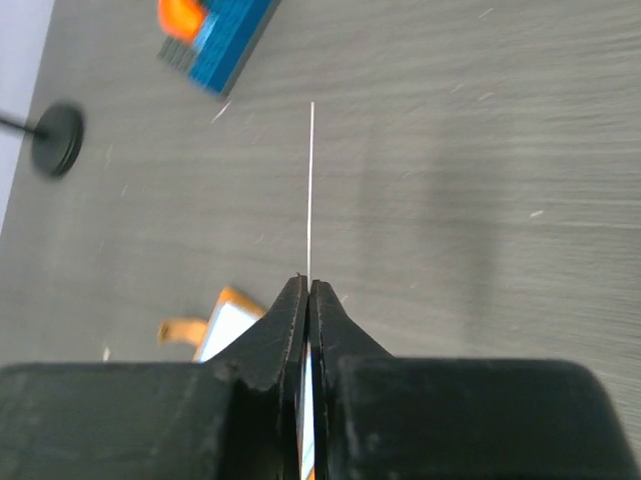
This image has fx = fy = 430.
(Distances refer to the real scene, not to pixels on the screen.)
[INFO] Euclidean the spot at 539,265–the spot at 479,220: 4.7cm
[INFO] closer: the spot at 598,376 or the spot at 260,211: The spot at 598,376
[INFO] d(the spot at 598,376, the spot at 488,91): 19.4cm
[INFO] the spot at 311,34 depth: 39.2cm
